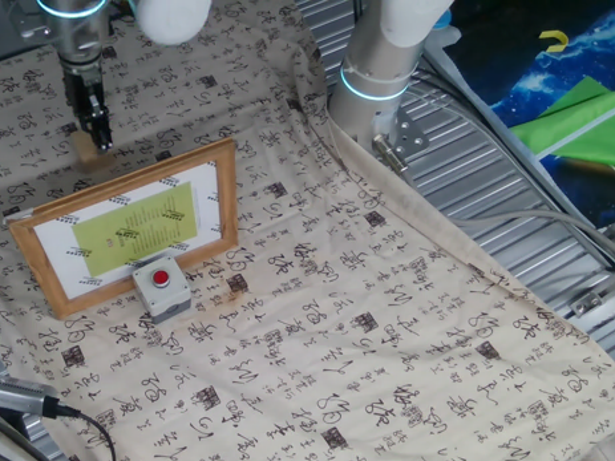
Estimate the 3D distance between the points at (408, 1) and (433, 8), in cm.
5.2
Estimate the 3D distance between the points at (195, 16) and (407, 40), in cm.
36.4
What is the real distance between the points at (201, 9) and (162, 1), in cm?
5.6
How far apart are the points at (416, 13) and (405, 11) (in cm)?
2.1
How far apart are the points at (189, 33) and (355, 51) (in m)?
0.341
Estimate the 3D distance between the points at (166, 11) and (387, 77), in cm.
43.4
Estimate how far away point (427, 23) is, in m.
0.938
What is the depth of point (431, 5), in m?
0.904
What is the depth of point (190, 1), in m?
0.780
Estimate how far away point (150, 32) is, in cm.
80.3
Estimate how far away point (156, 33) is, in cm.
80.6
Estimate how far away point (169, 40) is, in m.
0.822
